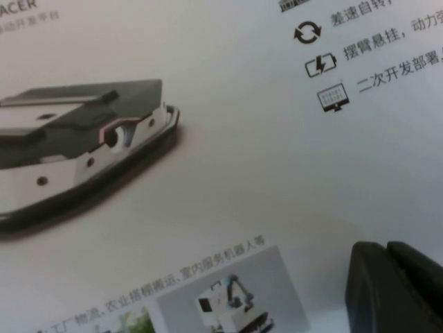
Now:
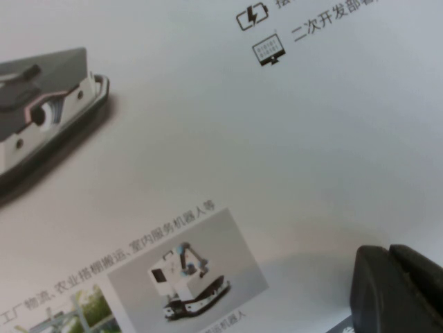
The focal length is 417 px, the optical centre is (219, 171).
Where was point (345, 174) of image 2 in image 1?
[398, 226]
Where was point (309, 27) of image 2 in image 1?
[375, 80]
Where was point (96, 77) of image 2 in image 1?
[168, 107]
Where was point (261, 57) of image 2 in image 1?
[324, 103]
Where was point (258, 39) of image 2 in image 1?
[324, 87]
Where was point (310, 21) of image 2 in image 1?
[376, 75]
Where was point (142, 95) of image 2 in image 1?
[208, 128]
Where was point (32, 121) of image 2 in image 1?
[104, 142]
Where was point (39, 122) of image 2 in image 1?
[111, 144]
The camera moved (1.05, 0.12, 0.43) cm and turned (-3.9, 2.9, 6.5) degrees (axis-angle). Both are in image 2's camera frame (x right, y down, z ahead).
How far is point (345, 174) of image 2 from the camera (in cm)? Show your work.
Match in image 1: (398, 226)
Lens distortion: small
With the camera's turn undone = (398, 226) rotated by (3.9, -2.9, -6.5) degrees = (376, 178)
Shift in x = 376 - 345 = 31 px
Pixels from centre = 376 - 219 = 157 px
Depth = (focal length * move right - pixels from centre * move ahead) / shift = (417 * 1.05 - 157 * 0.43) / 31 = (437.85 - 67.51) / 31 = 370.34 / 31 = 11.9 cm
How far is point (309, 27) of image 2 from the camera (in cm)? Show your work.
Match in image 1: (375, 80)
Lens distortion: small
With the camera's turn undone = (375, 80) rotated by (3.9, -2.9, -6.5) degrees = (341, 36)
Shift in x = 341 - 309 = 32 px
Pixels from centre = 341 - 219 = 122 px
Depth = (focal length * move right - pixels from centre * move ahead) / shift = (417 * 1.05 - 122 * 0.43) / 32 = (437.85 - 52.46) / 32 = 385.39 / 32 = 12.0 cm
